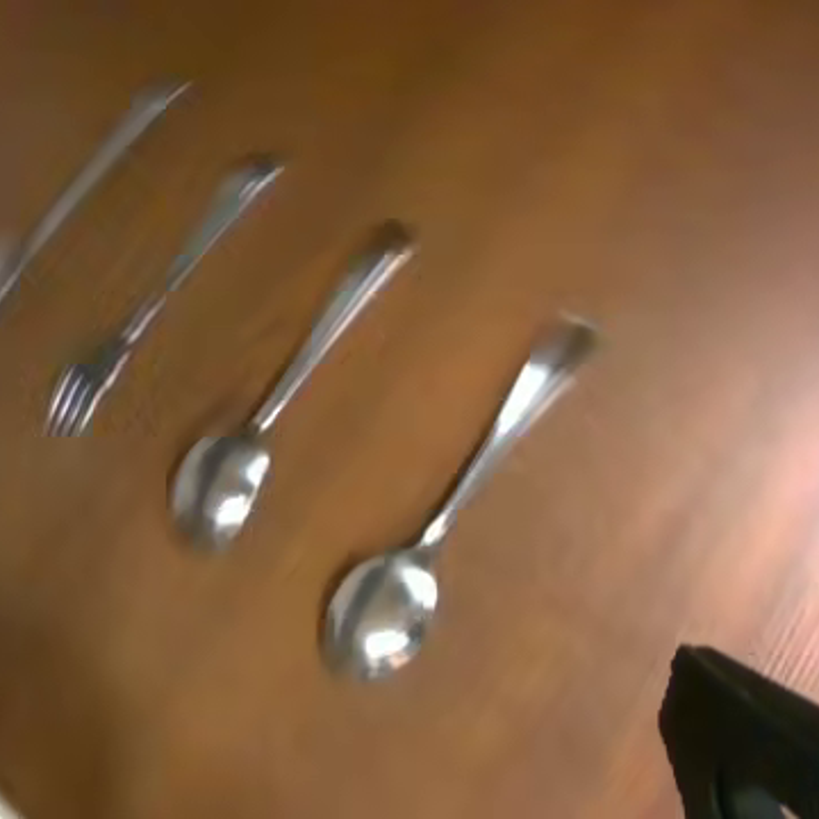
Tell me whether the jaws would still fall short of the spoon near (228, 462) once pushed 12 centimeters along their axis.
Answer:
Yes.
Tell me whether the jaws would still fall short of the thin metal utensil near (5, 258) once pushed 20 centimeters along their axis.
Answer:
Yes.
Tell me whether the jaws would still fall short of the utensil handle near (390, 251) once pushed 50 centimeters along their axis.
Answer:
No.
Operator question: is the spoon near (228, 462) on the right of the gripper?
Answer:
No.
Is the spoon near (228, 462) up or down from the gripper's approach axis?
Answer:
Down.
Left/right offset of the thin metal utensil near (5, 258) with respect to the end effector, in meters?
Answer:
Left: 0.168 meters.
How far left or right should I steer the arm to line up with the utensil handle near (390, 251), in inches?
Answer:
Right: 1.5 inches.
